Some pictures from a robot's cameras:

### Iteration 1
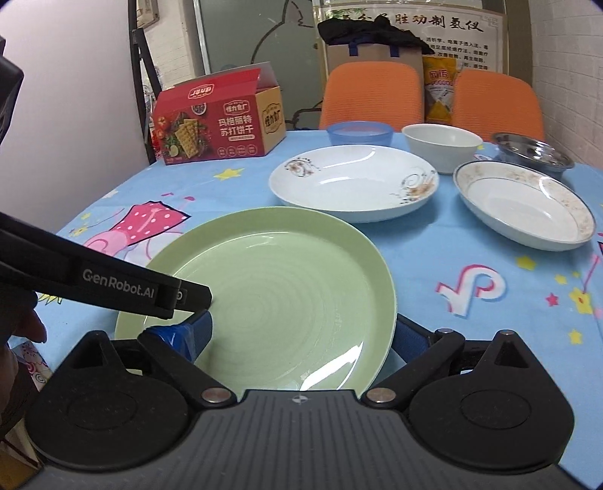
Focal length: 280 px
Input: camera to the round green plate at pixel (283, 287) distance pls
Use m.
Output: 0.168
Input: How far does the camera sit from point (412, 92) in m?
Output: 0.768
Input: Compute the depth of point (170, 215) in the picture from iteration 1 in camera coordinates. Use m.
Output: 0.325

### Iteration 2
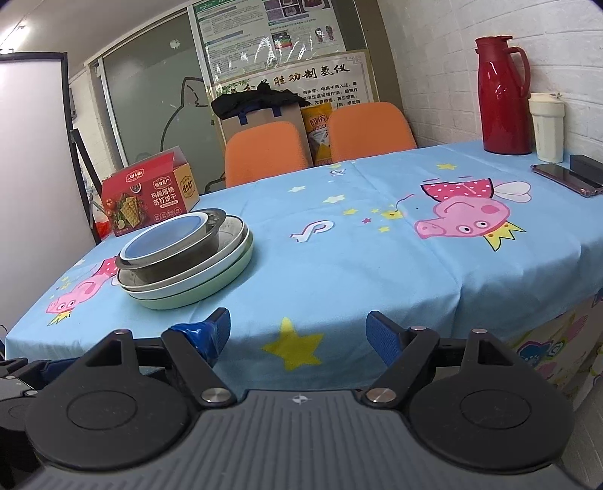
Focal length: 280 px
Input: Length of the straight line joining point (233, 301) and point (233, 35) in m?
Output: 1.661
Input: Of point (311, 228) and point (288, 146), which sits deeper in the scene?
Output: point (288, 146)
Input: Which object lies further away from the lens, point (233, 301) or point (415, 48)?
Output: point (415, 48)
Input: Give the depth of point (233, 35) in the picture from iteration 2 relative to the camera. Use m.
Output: 1.275
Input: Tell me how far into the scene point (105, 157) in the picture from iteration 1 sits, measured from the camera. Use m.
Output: 0.591
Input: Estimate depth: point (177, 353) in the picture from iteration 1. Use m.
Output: 0.072
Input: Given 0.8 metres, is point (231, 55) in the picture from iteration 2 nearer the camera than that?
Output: No
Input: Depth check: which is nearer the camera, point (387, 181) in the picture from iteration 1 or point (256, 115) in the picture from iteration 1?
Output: point (387, 181) in the picture from iteration 1
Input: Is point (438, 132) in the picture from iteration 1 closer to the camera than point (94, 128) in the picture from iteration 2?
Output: Yes
